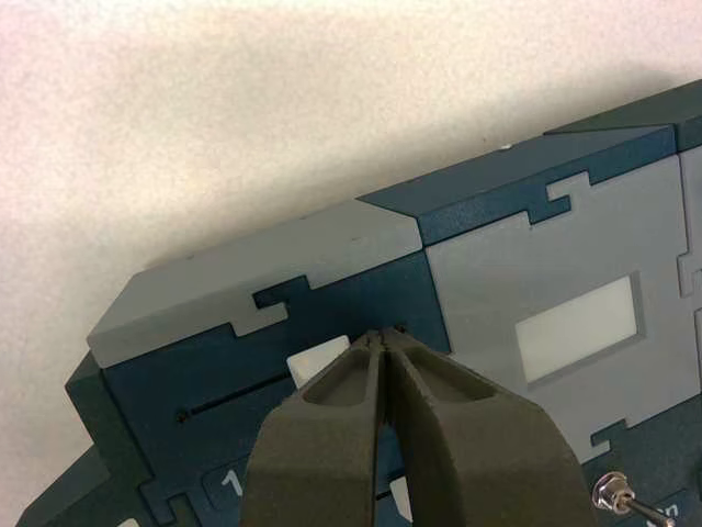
How far from the camera would you say the spot at [43, 321] is, in inches? Use a full sentence.
Answer: The camera is separated from the spot at [43, 321] by 8.0 inches.
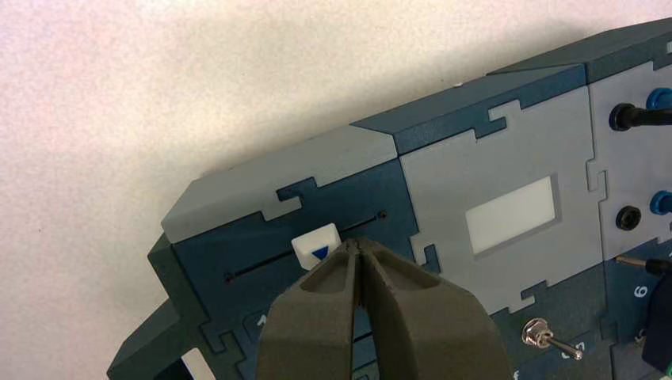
How far from the camera would you say the spot at [197, 34] is, in inches? Use a full sentence.
Answer: The camera is separated from the spot at [197, 34] by 7.7 inches.
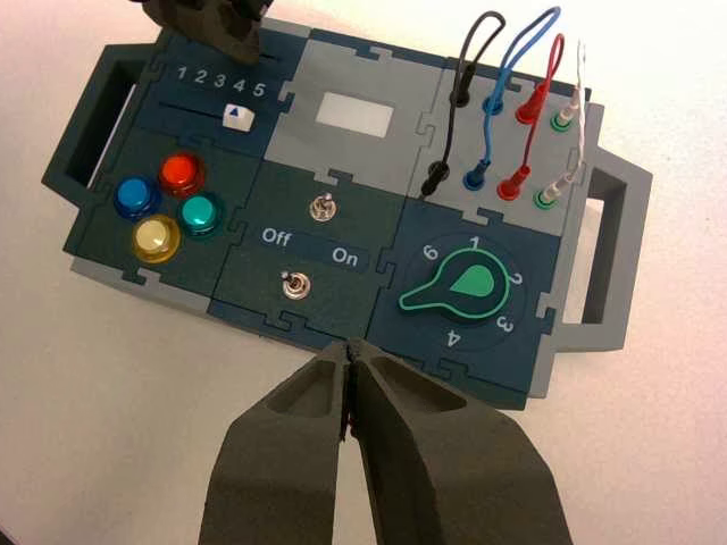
How far from the camera would you say the spot at [607, 124] is, in inches? Use a full sentence.
Answer: The camera is separated from the spot at [607, 124] by 16.9 inches.
